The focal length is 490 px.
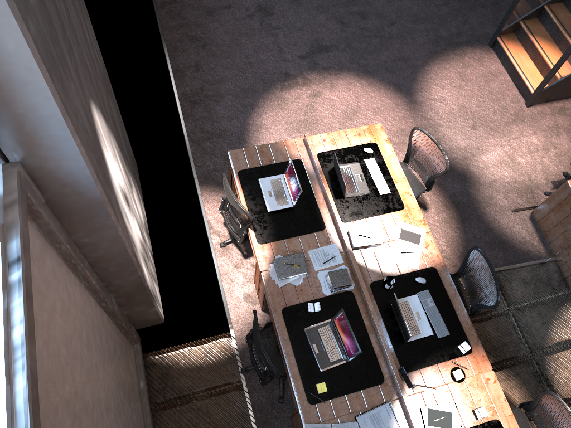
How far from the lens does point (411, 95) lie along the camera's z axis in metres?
6.67

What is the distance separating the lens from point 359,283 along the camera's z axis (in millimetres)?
4496

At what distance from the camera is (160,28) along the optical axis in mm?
6844

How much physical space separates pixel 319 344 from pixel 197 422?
4.64ft

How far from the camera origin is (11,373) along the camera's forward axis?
5.77ft

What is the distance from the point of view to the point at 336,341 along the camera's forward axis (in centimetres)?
428

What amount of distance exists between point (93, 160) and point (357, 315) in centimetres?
277

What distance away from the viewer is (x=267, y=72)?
6638 millimetres

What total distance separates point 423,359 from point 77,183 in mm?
3221

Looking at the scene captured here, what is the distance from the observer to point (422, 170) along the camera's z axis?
5.37m

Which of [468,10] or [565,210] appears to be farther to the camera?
[468,10]

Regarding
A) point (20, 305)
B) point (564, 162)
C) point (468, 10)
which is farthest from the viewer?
point (468, 10)

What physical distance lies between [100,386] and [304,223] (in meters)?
2.40

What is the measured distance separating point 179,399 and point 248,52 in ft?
14.8

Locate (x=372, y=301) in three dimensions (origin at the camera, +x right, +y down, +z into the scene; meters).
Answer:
(0.79, 0.80, 4.51)

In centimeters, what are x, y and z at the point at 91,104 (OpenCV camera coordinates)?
(-113, -64, 289)

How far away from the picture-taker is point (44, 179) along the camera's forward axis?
2364 mm

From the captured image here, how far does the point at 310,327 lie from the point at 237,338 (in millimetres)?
990

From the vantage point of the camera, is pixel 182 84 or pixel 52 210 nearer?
pixel 52 210

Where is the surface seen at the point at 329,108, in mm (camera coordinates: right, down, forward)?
(570, -1370, 6444)

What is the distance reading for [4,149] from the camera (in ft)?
6.91

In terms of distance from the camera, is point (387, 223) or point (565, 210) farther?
point (565, 210)

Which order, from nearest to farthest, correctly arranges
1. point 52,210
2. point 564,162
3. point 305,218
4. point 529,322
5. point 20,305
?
point 20,305 < point 52,210 < point 305,218 < point 529,322 < point 564,162
